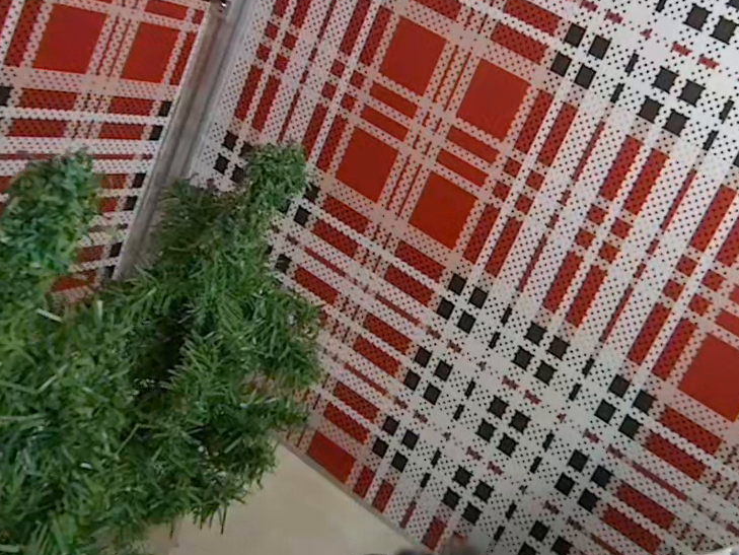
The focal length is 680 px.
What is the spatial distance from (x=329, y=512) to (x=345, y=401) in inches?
5.83

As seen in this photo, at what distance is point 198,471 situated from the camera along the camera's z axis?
53.2 centimetres

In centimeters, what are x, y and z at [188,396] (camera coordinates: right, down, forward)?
(-12.3, 7.4, 50.2)

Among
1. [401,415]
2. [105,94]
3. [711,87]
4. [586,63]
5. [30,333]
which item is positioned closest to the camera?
[30,333]

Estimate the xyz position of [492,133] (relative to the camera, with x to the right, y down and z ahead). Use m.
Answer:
(0.149, -0.162, 0.789)

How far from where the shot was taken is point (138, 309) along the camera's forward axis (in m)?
0.551

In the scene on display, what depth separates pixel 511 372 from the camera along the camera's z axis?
83.4 cm

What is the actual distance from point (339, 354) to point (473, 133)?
330 millimetres

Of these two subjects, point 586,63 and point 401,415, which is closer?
point 586,63

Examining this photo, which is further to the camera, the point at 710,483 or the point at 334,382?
the point at 334,382

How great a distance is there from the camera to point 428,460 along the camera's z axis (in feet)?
2.968

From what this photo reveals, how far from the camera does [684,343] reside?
0.742m

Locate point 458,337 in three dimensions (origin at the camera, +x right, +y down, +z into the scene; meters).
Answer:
(0.116, 0.066, 0.855)

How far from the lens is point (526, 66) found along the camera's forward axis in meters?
0.757

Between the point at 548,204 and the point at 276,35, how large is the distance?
0.413m

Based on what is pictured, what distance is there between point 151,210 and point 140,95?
0.176m

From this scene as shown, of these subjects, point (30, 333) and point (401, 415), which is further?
point (401, 415)

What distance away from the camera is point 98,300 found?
0.339 m

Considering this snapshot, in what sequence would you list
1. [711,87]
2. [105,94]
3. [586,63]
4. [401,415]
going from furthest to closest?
1. [401,415]
2. [105,94]
3. [586,63]
4. [711,87]

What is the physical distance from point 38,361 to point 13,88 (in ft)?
1.645

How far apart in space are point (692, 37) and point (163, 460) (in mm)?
626

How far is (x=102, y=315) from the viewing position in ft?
1.112

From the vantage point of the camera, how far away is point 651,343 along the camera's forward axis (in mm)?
757
